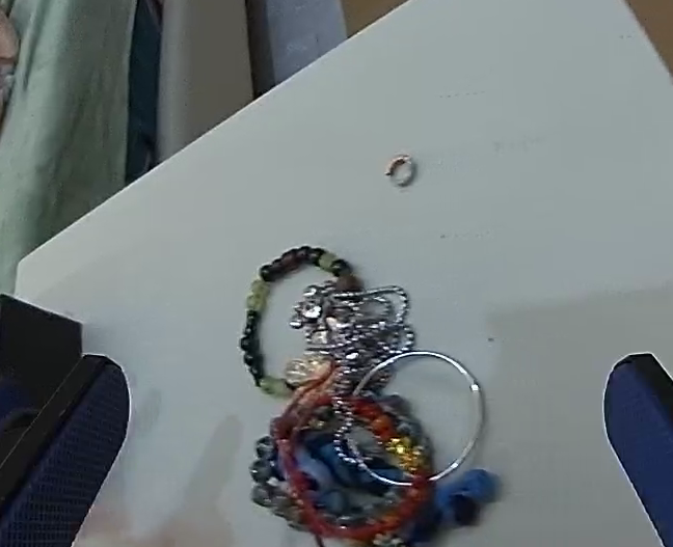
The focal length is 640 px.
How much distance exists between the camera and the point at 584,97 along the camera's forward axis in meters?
0.219

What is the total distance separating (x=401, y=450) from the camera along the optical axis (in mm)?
217

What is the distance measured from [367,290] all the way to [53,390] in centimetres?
20.2

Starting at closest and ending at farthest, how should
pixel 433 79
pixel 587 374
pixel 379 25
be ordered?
pixel 587 374 < pixel 433 79 < pixel 379 25

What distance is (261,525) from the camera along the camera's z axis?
10.07 inches

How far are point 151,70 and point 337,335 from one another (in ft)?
1.992

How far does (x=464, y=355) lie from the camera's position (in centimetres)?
22.4

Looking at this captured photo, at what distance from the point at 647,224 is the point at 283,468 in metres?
0.158

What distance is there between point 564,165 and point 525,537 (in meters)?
0.130

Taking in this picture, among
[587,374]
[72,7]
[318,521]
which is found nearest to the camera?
[587,374]

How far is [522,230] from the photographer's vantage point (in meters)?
0.223

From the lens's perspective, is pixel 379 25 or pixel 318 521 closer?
pixel 318 521

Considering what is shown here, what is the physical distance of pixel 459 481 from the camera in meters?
0.205

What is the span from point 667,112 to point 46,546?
0.216m

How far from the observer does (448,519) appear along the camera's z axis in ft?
0.676

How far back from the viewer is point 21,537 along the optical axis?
75 millimetres

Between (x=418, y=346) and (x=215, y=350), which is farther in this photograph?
(x=215, y=350)

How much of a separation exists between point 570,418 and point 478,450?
3.4cm

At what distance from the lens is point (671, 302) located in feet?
0.598

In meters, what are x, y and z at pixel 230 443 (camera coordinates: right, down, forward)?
(-0.048, 0.077, 0.279)

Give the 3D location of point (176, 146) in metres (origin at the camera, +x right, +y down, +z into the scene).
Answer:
(-0.181, -0.139, 0.692)

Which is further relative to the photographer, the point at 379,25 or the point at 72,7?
the point at 72,7

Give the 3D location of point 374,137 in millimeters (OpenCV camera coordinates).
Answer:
(17, -60, 278)
